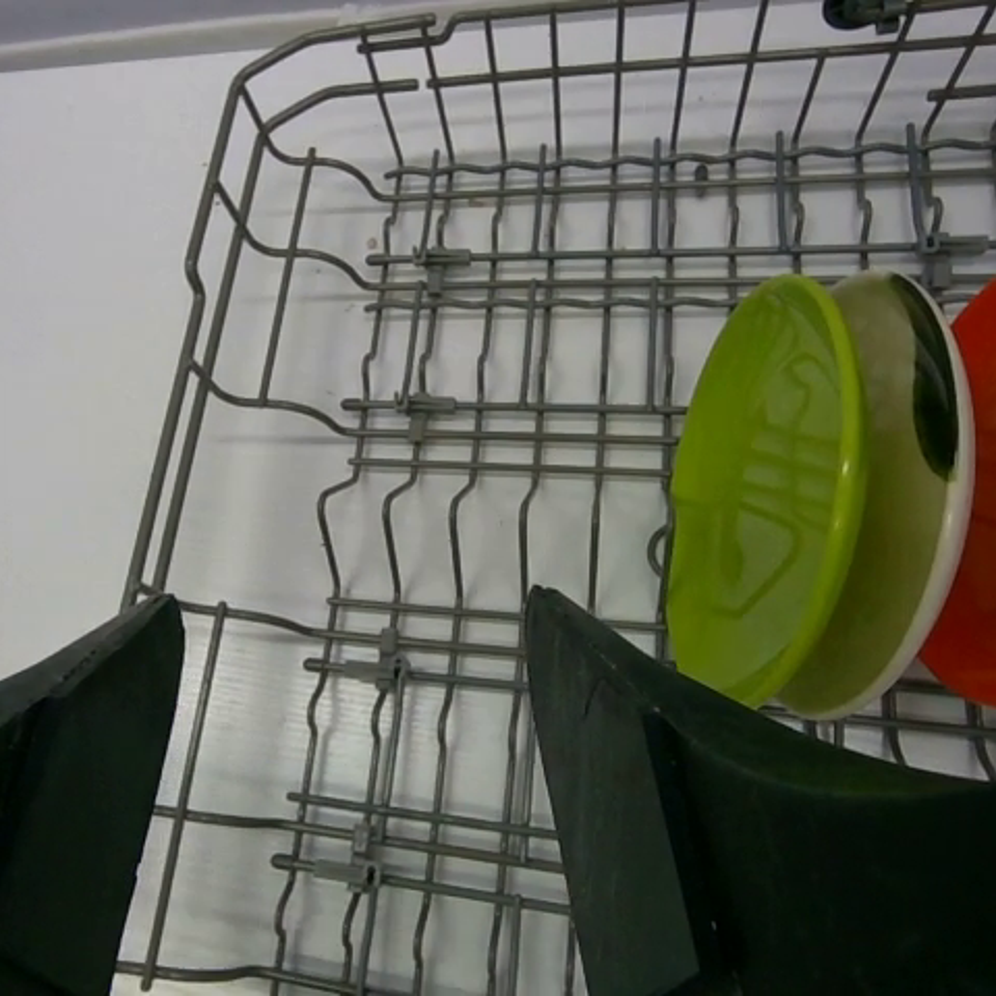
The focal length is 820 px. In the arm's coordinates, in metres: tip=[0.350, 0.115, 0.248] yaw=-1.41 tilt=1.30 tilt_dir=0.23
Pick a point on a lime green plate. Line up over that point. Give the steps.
Lime green plate: pixel (772, 451)
Spot straight below the gripper: (498, 752)
Error right in the image ~ 0.106 m
Error up in the image ~ 0.079 m
Image right, in the arm's axes = (cos(yaw), sin(yaw)) = (cos(-1.41), sin(-1.41)) = (0.160, -0.987)
Image up, in the arm's axes = (-sin(yaw), cos(yaw)) = (0.987, 0.160)
Move = error right * image right + error up * image up = 0.106 * (0.160, -0.987) + 0.079 * (0.987, 0.160) = (0.095, -0.092) m
New position = tip + move = (0.350, 0.115) + (0.095, -0.092) = (0.445, 0.023) m
Length of the move = sqrt(0.095**2 + (-0.092)**2) = 0.132 m
Lined up already (within 0.02 m)? 0.132 >= 0.02, so no
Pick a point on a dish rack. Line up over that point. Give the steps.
Dish rack: pixel (486, 227)
Spot straight below the gripper: (498, 752)
Error right in the image ~ 0.014 m
Error up in the image ~ 0.265 m
Image right, in the arm's axes = (cos(yaw), sin(yaw)) = (cos(-1.41), sin(-1.41)) = (0.160, -0.987)
Image up, in the arm's axes = (-sin(yaw), cos(yaw)) = (0.987, 0.160)
Move = error right * image right + error up * image up = 0.014 * (0.160, -0.987) + 0.265 * (0.987, 0.160) = (0.264, 0.029) m
New position = tip + move = (0.350, 0.115) + (0.264, 0.029) = (0.614, 0.144) m
Length of the move = sqrt(0.264**2 + 0.029**2) = 0.266 m
Lined up already (within 0.02 m)? 0.266 >= 0.02, so no
